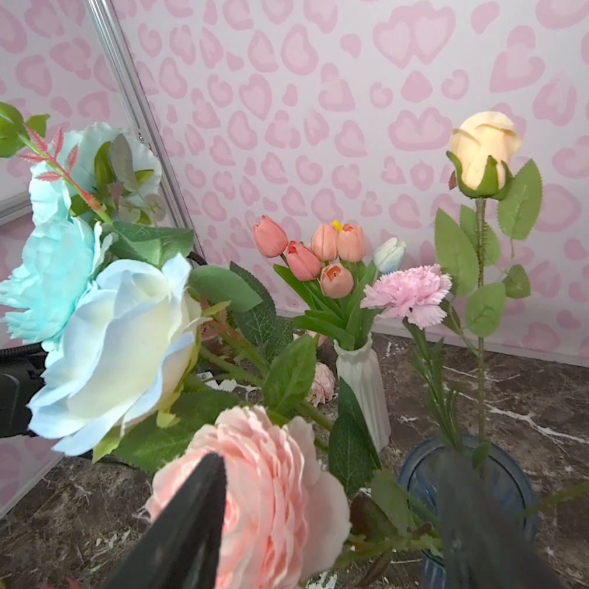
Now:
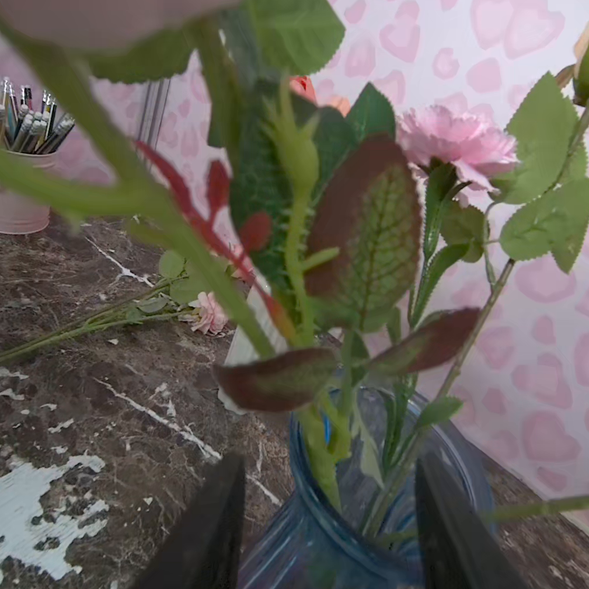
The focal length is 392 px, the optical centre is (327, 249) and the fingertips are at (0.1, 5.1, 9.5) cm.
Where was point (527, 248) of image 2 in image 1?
[484, 328]
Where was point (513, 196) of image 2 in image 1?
[461, 288]
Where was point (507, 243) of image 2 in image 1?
[474, 326]
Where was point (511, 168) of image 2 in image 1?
[451, 285]
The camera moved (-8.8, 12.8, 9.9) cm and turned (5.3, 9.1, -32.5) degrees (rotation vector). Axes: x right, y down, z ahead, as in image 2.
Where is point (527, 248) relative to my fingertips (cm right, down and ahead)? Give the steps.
In image 1: (484, 328)
Lens distortion: small
With the camera's turn undone = (484, 328) rotated by (-5.3, -9.1, 32.5) degrees = (347, 416)
Parallax in x = 347 − 527 = -180 px
Pixels from centre = 347 − 327 = 20 px
Depth = (focal length × move right − pixels from centre × move ahead) / parallax = (392 × (-8.8) − 20 × 9.9) / (-180) = (-3449.6 − 198) / (-180) = -3647.6 / (-180) = 20.3 cm
Right of the camera = (x − centre x) × depth / focal length = (527 − 327) × 20.3 / 392 = 10.4 cm
Down from the camera = (y − centre y) × depth / focal length = (248 − 249) × 20.3 / 392 = -0.1 cm
From the fingertips = (right, down, depth) − fingertips = (10.4, -0.1, 20.3) − (0.1, 5.1, 9.5) = (10.3, -5.2, 10.8) cm
If I closed now, would that point be between the fingertips? no
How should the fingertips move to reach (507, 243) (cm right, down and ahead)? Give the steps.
In image 1: (474, 326)
Lens distortion: small
With the camera's turn undone = (474, 326) rotated by (-5.3, -9.1, 32.5) degrees = (340, 410)
Parallax in x = 340 − 507 = -167 px
Pixels from centre = 340 − 327 = 13 px
Depth = (focal length × move right − pixels from centre × move ahead) / parallax = (392 × (-8.8) − 13 × 9.9) / (-167) = (-3449.6 − 128.7) / (-167) = -3578.3 / (-167) = 21.4 cm
Right of the camera = (x − centre x) × depth / focal length = (507 − 327) × 21.4 / 392 = 9.8 cm
Down from the camera = (y − centre y) × depth / focal length = (243 − 249) × 21.4 / 392 = -0.3 cm
From the fingertips = (right, down, depth) − fingertips = (9.8, -0.3, 21.4) − (0.1, 5.1, 9.5) = (9.7, -5.4, 11.9) cm
If I closed now, would that point be between the fingertips? no
